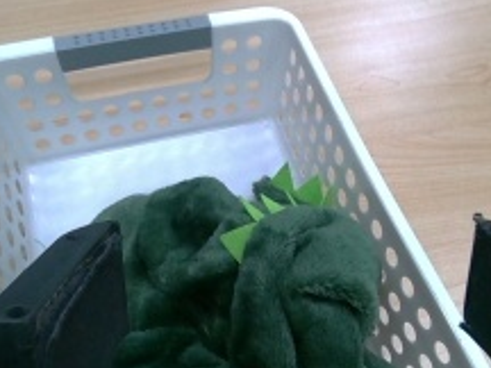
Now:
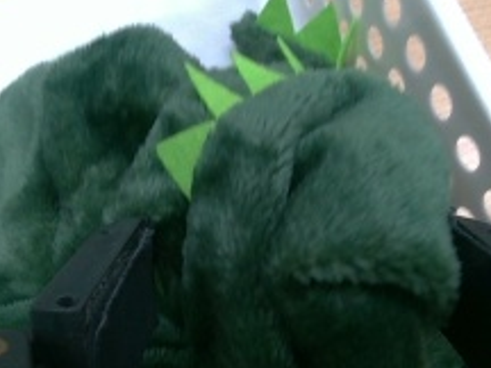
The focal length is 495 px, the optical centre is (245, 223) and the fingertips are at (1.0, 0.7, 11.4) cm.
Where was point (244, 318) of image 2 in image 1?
[268, 314]
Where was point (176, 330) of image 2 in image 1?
[213, 355]
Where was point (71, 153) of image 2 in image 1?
[160, 243]
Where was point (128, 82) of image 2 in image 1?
[200, 205]
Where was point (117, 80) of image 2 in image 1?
[193, 204]
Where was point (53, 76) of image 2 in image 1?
[153, 199]
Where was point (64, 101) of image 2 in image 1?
[159, 213]
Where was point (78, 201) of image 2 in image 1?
[163, 269]
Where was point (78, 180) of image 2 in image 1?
[162, 259]
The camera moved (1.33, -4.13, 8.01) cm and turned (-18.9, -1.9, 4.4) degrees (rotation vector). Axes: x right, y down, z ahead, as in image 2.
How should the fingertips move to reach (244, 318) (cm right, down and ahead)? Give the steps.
In image 1: (268, 314)
Lens distortion: small
With the camera's turn undone = (268, 314) rotated by (18.9, 1.9, -4.4) degrees = (285, 147)
Parallax in y = 147 - 318 = -171 px
Pixels from centre = 147 - 223 = -76 px
Depth = (focal length * move down - pixels from centre * move ahead) / parallax = (495 * (-4.13) - (-76) * 8.01) / (-171) = (-2044.35 - (-608.76)) / (-171) = -1435.59 / (-171) = 8.4 cm
Right of the camera = (x - centre x) * depth / focal length = (244 - 245) * 8.4 / 495 = 0.0 cm
Down from the camera = (y - centre y) * depth / focal length = (318 - 223) * 8.4 / 495 = 1.6 cm
From the fingertips = (right, down, depth) - fingertips = (0.0, 1.6, 8.4) - (1.0, 0.7, 11.4) = (-1.0, 0.9, -3.0) cm
Would closing now pinch that exact spot? maybe
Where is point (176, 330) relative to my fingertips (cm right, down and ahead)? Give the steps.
In image 1: (213, 355)
Lens distortion: small
With the camera's turn undone = (213, 355) rotated by (18.9, 1.9, -4.4) degrees = (234, 190)
Parallax in y = 190 - 330 = -140 px
Pixels from centre = 190 - 223 = -33 px
Depth = (focal length * move down - pixels from centre * move ahead) / parallax = (495 * (-4.13) - (-33) * 8.01) / (-140) = (-2044.35 - (-264.33)) / (-140) = -1780.02 / (-140) = 12.7 cm
Right of the camera = (x - centre x) * depth / focal length = (176 - 245) * 12.7 / 495 = -1.8 cm
Down from the camera = (y - centre y) * depth / focal length = (330 - 223) * 12.7 / 495 = 2.7 cm
From the fingertips = (right, down, depth) - fingertips = (-1.8, 2.7, 12.7) - (1.0, 0.7, 11.4) = (-2.8, 2.0, 1.3) cm
Would closing now pinch that exact spot? no
